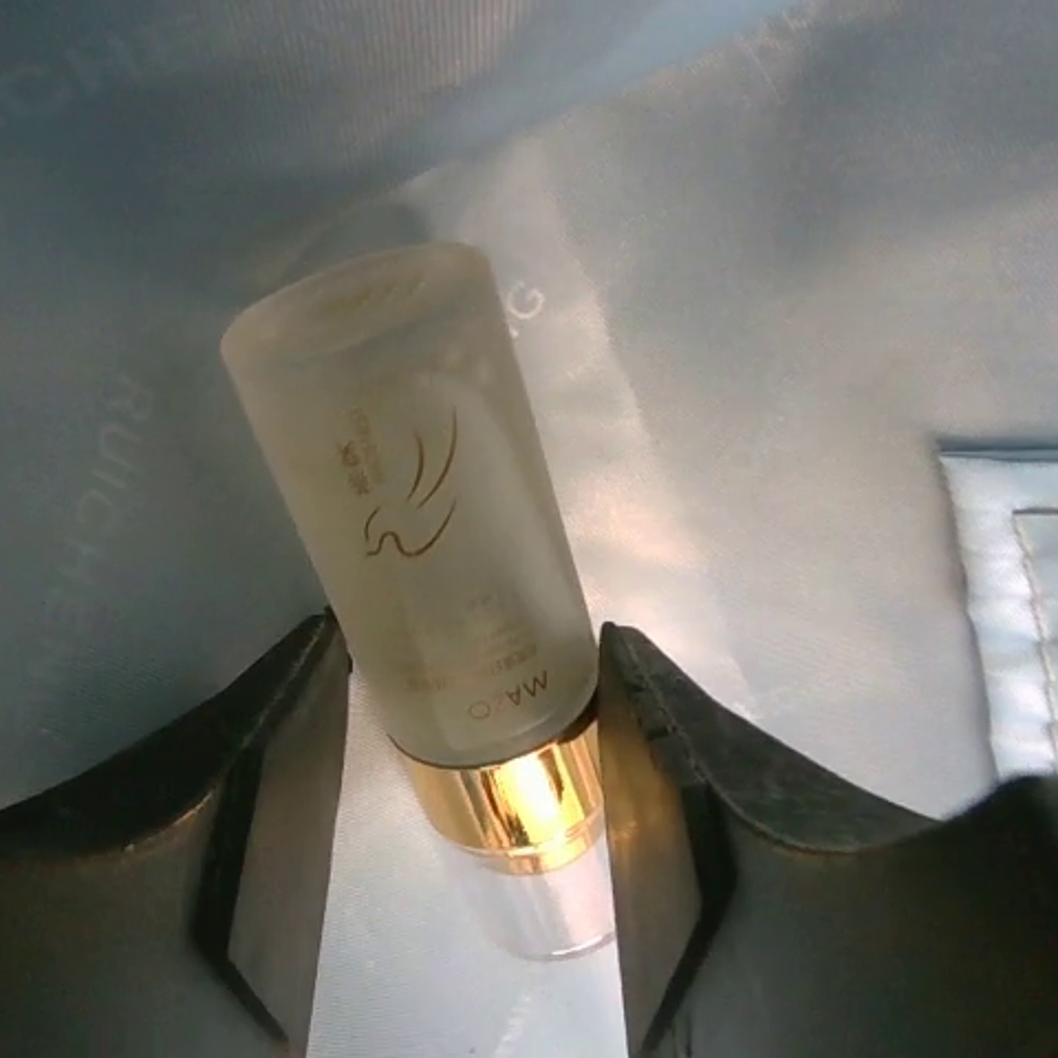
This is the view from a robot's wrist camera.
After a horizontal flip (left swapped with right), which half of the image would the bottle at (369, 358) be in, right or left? right
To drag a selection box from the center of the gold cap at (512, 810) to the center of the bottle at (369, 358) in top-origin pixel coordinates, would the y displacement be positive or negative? negative
